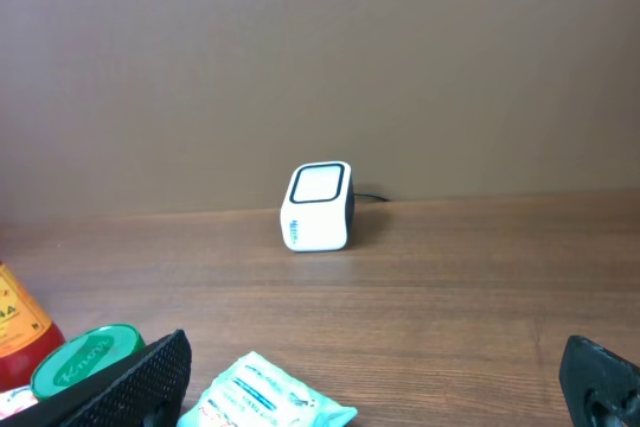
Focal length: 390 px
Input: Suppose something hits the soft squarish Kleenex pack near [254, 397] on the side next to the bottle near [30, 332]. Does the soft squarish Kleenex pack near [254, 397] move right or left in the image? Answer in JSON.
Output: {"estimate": "right"}
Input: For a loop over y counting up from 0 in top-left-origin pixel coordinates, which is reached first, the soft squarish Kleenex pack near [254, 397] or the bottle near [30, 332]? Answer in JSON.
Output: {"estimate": "the bottle"}
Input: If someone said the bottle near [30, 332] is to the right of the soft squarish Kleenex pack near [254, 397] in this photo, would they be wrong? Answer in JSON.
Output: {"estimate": "yes"}
